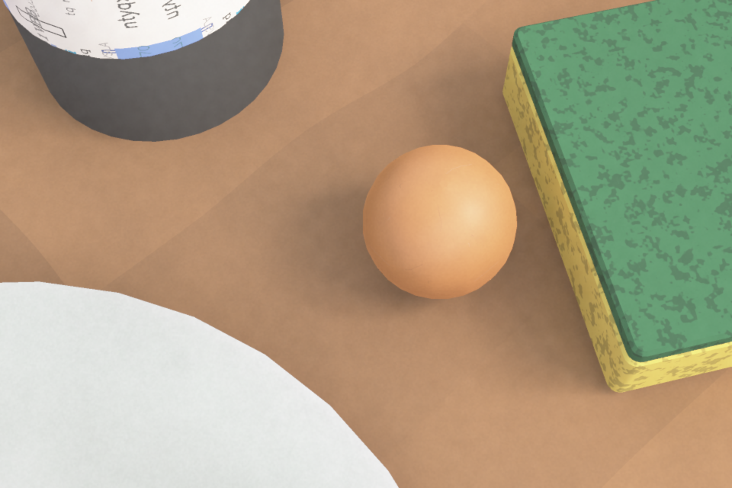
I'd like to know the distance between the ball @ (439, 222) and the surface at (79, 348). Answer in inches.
4 inches

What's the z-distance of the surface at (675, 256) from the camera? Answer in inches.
10 inches

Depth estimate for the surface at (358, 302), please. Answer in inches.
11 inches

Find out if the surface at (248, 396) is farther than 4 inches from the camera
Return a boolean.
True

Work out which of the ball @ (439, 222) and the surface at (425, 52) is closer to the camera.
The ball @ (439, 222)

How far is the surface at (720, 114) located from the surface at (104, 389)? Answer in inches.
7 inches

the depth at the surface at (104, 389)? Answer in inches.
10 inches

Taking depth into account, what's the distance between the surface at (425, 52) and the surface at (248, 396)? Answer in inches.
5 inches

